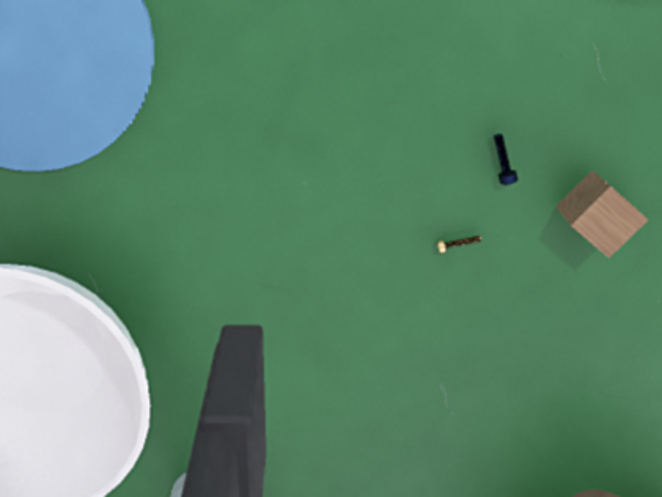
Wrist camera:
Q1. If you want to line up with the cube at (601,214), is it a left or a right move?
A: right
B: left
A1. A: right

Q2. The distance from the gripper fingertips to the bowl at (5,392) is what?
A: 52 centimetres
B: 30 centimetres
C: 90 centimetres
A2. B: 30 centimetres

Q3. Determine whether the gripper is lined up with the bolt at (456,242) to a tolerance of 4 centimetres.
A: No
B: Yes
A3. A: No

Q4. Is the bolt at (505,165) less than 44 centimetres away from the gripper tips or not?
A: No
B: Yes
A4. B: Yes

Q5. does the gripper need to shift right to line up with the coaster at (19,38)
A: No
B: Yes
A5. A: No

